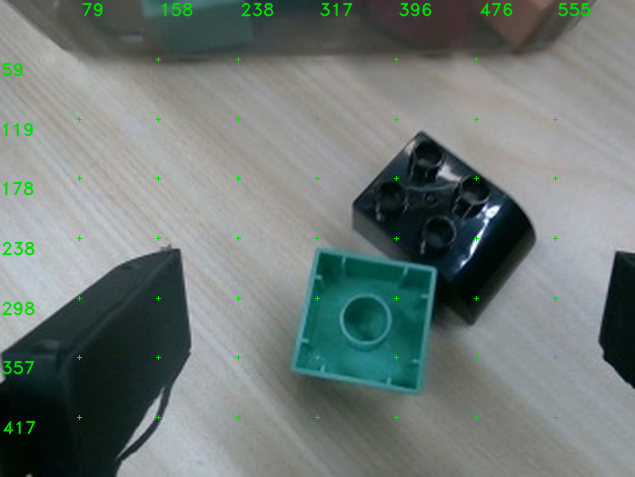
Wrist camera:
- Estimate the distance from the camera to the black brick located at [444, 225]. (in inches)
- approx. 4.7 inches
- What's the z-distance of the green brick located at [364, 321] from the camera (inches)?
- approx. 4.7 inches
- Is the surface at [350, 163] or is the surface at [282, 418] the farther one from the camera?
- the surface at [350, 163]
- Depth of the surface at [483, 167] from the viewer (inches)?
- approx. 5.8 inches
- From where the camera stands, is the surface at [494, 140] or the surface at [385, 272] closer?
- the surface at [385, 272]
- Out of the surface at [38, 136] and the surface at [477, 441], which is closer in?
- the surface at [477, 441]
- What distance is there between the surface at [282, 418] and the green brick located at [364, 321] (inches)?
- approx. 1.5 inches
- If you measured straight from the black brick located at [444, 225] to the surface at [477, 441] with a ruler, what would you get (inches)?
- approx. 2.4 inches
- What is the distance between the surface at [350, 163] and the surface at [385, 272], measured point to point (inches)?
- approx. 1.9 inches
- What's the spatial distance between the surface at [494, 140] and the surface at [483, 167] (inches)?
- approx. 0.4 inches
